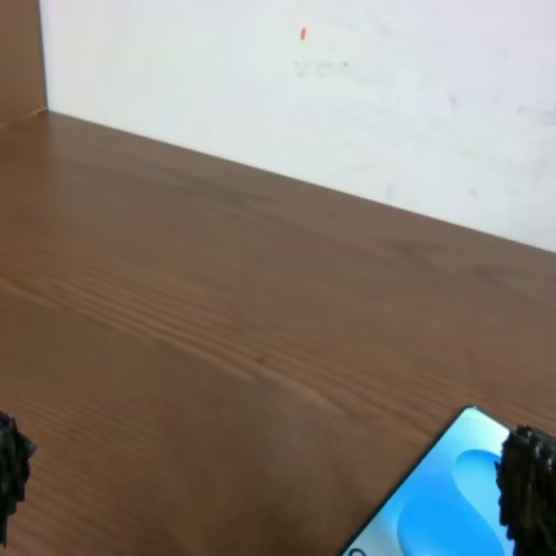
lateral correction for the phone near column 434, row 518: right
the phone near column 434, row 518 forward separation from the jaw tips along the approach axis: 4.3 in
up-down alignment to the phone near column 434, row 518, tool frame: down by 6.2 in
